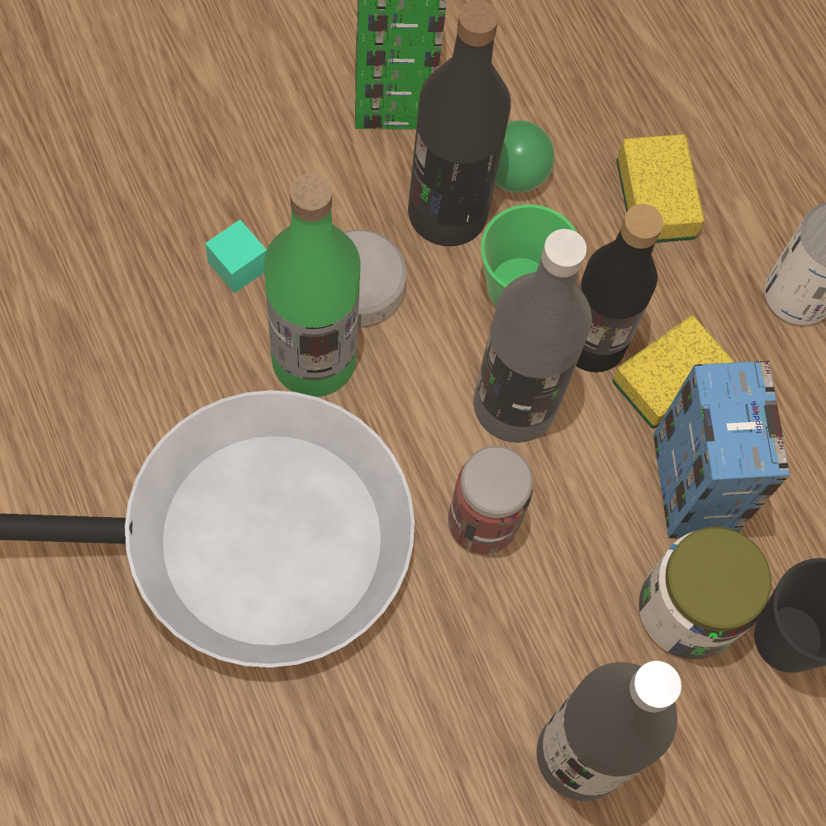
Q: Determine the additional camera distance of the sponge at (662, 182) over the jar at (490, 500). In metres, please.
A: by 0.20 m
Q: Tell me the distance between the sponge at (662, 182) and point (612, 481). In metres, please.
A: About 0.29 m.
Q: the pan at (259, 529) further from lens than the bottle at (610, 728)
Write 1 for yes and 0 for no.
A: 1
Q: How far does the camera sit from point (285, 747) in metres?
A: 1.22 m, roughly.
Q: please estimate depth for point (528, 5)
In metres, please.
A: 1.50 m or so.
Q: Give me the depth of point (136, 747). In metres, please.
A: Roughly 1.21 m from the viewpoint.
